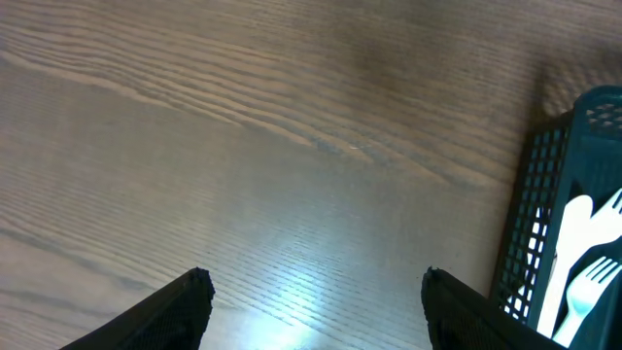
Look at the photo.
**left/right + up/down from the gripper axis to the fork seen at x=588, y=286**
0.245 m right, 0.138 m down

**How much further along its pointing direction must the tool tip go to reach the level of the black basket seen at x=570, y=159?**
0.125 m

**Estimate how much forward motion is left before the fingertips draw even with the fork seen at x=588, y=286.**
0.136 m

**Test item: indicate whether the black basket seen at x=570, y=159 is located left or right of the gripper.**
right

